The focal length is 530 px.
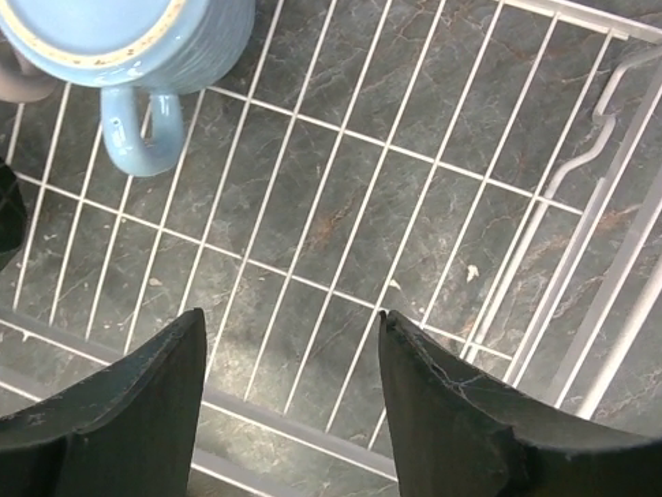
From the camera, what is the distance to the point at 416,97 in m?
0.323

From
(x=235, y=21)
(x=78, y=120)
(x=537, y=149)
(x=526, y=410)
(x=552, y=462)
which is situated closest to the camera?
(x=552, y=462)

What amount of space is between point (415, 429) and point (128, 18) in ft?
0.606

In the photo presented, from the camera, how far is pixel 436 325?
1.117ft

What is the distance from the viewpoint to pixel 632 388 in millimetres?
333

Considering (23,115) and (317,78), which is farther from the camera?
(23,115)

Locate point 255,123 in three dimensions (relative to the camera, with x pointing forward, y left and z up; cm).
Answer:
(33.5, 4.7, 7.8)

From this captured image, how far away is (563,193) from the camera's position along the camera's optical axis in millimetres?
321

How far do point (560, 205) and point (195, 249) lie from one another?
228 millimetres

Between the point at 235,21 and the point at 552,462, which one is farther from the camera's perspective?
the point at 235,21

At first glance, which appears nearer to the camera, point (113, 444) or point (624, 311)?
point (113, 444)

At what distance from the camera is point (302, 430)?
361 millimetres

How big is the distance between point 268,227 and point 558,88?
189 mm

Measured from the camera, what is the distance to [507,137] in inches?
12.61

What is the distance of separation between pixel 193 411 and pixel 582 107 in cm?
28.5

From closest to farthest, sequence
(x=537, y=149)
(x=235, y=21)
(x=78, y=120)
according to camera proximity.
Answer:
(x=235, y=21) → (x=537, y=149) → (x=78, y=120)

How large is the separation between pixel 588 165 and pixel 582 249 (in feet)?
0.170

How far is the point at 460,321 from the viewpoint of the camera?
339 millimetres

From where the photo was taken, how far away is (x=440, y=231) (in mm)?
332

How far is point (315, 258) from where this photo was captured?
34.3cm

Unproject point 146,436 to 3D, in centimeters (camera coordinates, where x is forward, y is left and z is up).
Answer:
(8.5, 3.1, -3.1)

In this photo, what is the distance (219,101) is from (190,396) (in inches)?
9.89

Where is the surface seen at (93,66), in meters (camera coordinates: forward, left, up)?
(0.207, 0.094, 0.072)
